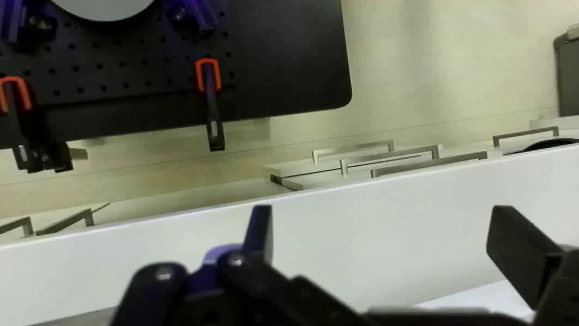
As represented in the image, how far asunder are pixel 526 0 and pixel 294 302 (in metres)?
2.392

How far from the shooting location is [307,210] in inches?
20.61

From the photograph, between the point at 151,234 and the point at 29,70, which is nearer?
the point at 151,234

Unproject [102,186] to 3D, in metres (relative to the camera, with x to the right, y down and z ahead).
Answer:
(-0.703, 0.089, 1.539)

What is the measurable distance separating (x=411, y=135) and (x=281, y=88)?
131.6 centimetres

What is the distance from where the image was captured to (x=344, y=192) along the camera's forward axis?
53.3 centimetres

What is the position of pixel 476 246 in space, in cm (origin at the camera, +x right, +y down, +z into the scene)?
(27.7, 12.4, 58.2)

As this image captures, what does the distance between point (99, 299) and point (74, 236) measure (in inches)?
3.31

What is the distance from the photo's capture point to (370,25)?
70.91 inches

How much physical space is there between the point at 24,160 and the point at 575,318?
702 millimetres

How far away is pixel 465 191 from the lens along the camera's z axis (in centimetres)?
57.2

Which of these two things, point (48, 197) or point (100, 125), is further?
point (48, 197)

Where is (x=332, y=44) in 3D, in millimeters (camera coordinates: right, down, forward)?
(78, -214, 729)

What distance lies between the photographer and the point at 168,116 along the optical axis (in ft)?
2.193

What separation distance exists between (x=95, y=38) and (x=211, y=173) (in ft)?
3.381

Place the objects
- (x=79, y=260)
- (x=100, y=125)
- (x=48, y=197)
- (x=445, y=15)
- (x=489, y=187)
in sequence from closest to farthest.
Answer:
(x=79, y=260) → (x=489, y=187) → (x=100, y=125) → (x=48, y=197) → (x=445, y=15)

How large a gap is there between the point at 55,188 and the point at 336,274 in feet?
4.372

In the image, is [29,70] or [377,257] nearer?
[377,257]

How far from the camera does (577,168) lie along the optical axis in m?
0.614

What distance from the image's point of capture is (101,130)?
2.124 feet

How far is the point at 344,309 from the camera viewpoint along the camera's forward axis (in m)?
0.087

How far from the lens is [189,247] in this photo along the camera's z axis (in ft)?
1.704

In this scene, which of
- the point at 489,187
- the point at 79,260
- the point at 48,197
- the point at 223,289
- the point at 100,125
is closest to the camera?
the point at 223,289
